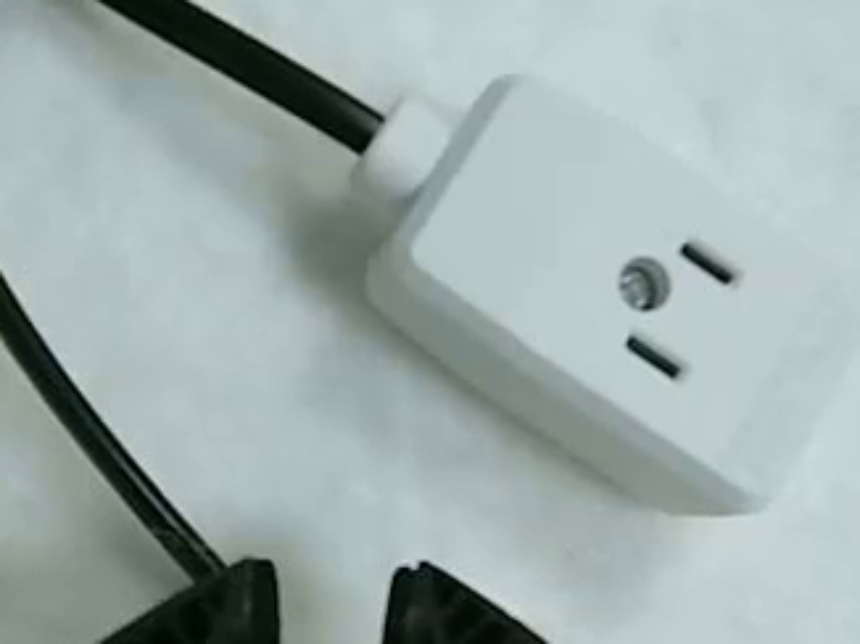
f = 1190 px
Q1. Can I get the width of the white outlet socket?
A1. 3.8 centimeters.

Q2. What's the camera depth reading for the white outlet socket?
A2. 14.5 centimeters.

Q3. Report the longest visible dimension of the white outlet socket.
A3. 5.6 centimeters.

